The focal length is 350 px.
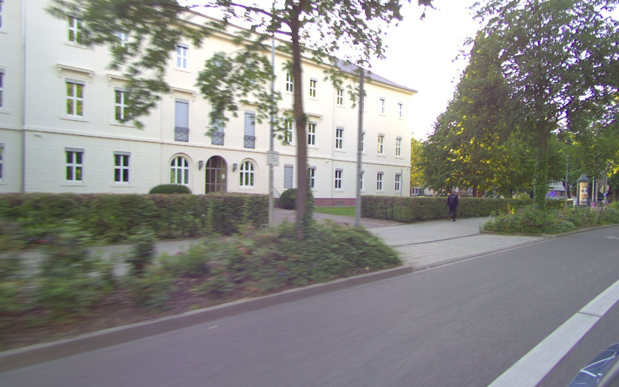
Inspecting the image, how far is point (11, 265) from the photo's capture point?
470 cm

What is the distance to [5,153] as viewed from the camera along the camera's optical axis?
2010 centimetres

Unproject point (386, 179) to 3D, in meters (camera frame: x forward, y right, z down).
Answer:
(39.63, 8.59, -1.44)

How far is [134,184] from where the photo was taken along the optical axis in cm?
2381

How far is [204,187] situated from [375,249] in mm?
27703

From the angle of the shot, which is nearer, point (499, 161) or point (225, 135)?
point (225, 135)

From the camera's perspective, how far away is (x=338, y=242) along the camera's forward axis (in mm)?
7089

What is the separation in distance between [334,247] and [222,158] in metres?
22.7

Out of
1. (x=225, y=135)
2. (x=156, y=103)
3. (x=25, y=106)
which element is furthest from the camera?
(x=225, y=135)

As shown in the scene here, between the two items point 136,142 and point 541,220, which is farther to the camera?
point 136,142

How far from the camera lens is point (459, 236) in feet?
43.1

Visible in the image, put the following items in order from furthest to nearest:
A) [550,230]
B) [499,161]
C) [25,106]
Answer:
1. [499,161]
2. [25,106]
3. [550,230]

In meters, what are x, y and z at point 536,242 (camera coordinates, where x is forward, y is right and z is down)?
(11.70, 7.51, 1.56)

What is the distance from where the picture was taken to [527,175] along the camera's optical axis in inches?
1152

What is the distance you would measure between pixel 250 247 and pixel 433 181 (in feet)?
92.9

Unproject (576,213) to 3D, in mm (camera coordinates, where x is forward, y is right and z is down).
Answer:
(17530, 13253, 959)

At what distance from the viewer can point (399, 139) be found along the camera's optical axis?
41313mm

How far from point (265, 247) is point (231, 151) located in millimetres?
22846

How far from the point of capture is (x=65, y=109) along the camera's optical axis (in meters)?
21.6

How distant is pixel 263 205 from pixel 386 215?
30.6 ft

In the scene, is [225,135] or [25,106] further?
[225,135]

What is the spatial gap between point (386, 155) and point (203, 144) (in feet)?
69.0

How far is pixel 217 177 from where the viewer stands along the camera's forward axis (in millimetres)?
30392
